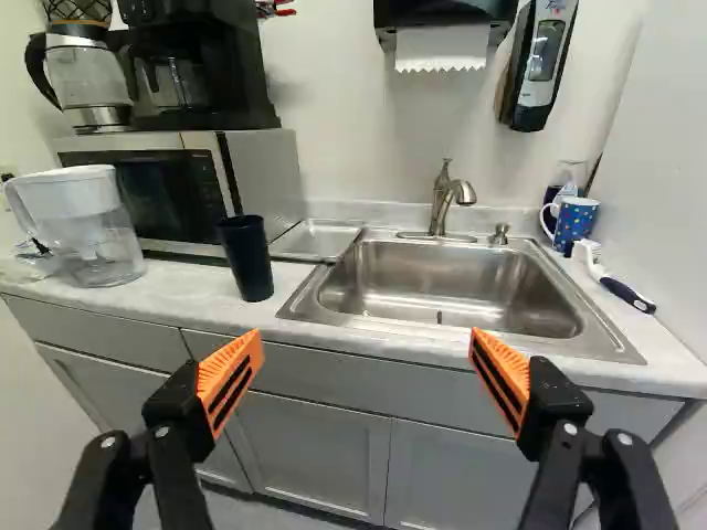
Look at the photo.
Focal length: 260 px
1. Loading items starting from the right side of the image, is the dark cup loaded before or after the pitcher? Return JSON.
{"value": "before"}
2. Does the right side of the frame lie nearer to the pitcher than the left side does? Return JSON.
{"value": "no"}
3. Would taping a card over the left half of the image leave the dark cup mostly uncovered? Return JSON.
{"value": "no"}
4. Reading the scene left to right like a line of text, which comes first, the dotted mug or the coffee maker? Return JSON.
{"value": "the coffee maker"}
